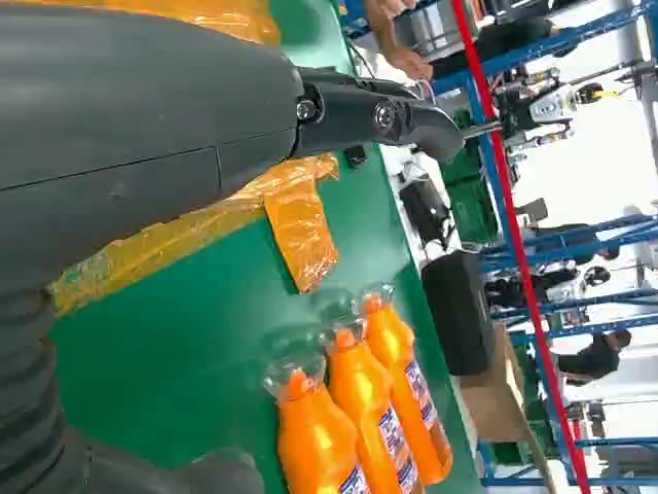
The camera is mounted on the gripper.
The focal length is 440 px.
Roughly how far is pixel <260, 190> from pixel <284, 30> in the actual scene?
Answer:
30.3 cm
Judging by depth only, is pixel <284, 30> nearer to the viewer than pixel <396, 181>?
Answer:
yes
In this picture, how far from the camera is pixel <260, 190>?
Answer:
48.7 cm
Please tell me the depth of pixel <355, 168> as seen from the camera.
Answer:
74.1 cm
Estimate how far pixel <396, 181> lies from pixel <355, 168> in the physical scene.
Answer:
20.7 cm
